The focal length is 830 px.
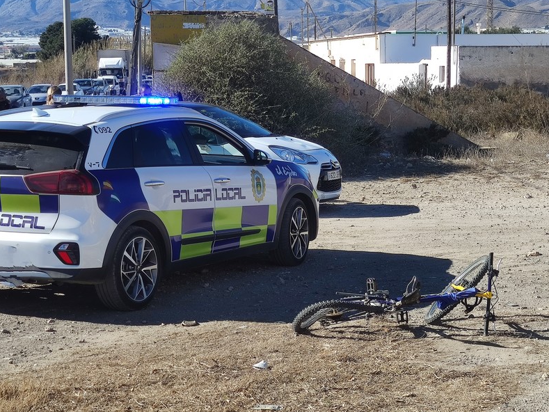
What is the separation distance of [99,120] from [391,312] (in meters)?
2.76

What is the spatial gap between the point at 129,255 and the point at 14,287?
145 centimetres

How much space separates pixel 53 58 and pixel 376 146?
4889 centimetres

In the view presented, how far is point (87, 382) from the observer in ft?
15.8

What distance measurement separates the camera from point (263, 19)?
67.9ft

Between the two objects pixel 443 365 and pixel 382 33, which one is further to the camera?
pixel 382 33

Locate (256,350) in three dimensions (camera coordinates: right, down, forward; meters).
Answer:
(-0.12, 0.98, 5.60)

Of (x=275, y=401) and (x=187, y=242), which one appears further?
(x=187, y=242)

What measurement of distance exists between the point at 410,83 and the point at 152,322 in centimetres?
3481

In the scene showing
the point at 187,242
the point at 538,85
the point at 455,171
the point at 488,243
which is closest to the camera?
the point at 187,242

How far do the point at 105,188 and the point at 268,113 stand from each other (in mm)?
11079

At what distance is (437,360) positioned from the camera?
5.39m

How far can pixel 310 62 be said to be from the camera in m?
20.8

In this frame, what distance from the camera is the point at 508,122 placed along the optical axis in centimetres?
2333

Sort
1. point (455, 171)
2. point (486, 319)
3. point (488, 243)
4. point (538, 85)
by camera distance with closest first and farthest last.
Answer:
point (486, 319) → point (488, 243) → point (455, 171) → point (538, 85)

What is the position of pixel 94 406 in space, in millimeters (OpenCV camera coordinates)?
(-971, 1078, 4448)

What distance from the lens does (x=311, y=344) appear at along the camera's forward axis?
5774 mm

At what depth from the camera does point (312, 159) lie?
1165 centimetres

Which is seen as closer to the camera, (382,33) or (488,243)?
(488,243)

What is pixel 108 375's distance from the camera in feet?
16.4

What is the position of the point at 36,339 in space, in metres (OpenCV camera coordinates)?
(-1.72, 0.97, 5.95)

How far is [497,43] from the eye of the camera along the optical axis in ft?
201

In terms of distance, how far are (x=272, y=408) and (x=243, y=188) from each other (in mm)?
3518
